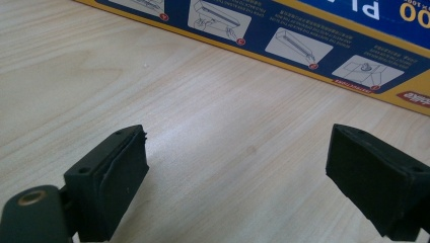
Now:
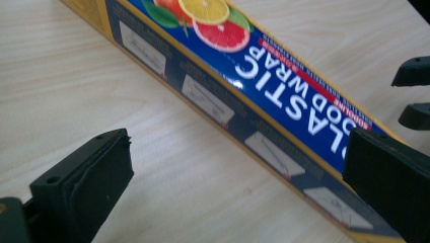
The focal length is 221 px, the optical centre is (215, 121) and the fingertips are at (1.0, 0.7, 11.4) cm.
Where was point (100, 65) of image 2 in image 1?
[66, 37]
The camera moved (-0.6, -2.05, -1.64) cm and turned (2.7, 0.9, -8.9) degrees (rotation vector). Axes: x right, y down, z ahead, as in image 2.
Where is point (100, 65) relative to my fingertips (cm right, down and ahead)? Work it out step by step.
Same point in image 1: (66, 37)
Lens distortion: small
Corrected for the turn = (66, 37) rotated by (-2.7, -0.9, 8.9) degrees = (78, 26)
Shift in y = 26 − 65 = -39 px
Pixels from centre = 26 − 121 = -95 px
Depth = (focal length × move down − pixels from centre × move ahead) ÷ shift = (221 × (-2.05) − (-95) × (-1.64)) ÷ (-39) = (-453.05 − 155.8) ÷ (-39) = -608.85 ÷ (-39) = 15.6 cm
Right of the camera = (x − centre x) × depth ÷ focal length = (100 − 215) × 15.6 ÷ 221 = -8.1 cm
Down from the camera = (y − centre y) × depth ÷ focal length = (65 − 121) × 15.6 ÷ 221 = -4.0 cm
Offset = (right, down, depth) − fingertips = (-8.1, -4.0, 15.6) − (1.0, 0.7, 11.4) = (-9.1, -4.7, 4.2) cm
Between the fingers? no
